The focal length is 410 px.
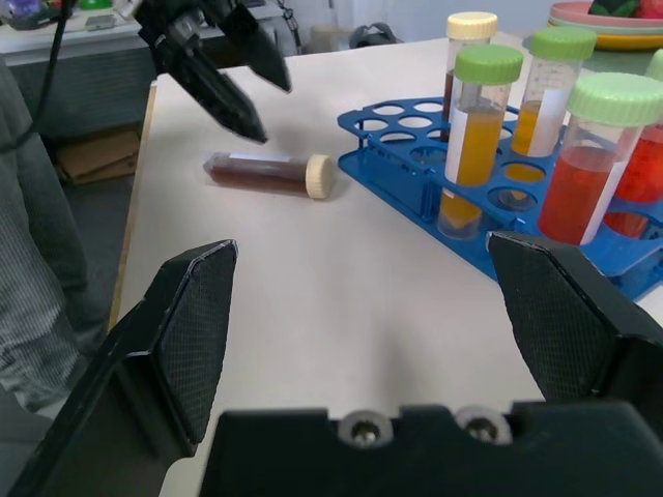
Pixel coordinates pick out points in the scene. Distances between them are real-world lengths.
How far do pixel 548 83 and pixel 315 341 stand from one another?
0.665 feet

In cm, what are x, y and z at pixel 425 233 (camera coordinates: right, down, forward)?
(6.8, -1.0, 28.2)

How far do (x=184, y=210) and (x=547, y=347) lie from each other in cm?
28.9

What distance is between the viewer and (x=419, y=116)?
33.2 cm

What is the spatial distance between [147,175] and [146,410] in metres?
0.343

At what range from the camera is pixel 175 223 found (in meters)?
0.306

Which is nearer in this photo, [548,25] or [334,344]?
[334,344]

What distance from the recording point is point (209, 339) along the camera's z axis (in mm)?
79

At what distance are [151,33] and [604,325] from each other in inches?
11.80

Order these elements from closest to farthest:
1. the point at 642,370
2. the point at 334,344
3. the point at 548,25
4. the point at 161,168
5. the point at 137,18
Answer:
the point at 642,370
the point at 334,344
the point at 137,18
the point at 161,168
the point at 548,25

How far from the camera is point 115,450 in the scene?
5.8cm

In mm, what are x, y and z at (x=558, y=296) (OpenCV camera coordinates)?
(42, 9, 73)

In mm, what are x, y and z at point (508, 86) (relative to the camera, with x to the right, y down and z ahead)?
(96, -85, 214)

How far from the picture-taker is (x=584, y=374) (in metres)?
0.067

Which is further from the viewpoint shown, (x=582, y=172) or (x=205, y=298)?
(x=582, y=172)

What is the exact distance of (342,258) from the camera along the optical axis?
0.266 meters

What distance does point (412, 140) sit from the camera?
0.302 meters

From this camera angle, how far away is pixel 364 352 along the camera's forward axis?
207 millimetres

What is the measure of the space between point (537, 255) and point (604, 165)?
12.3 centimetres

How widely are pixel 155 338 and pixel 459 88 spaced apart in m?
0.206

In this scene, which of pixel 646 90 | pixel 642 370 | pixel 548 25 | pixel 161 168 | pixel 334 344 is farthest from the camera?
pixel 548 25

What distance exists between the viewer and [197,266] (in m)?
0.079

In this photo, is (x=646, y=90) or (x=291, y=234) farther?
(x=291, y=234)
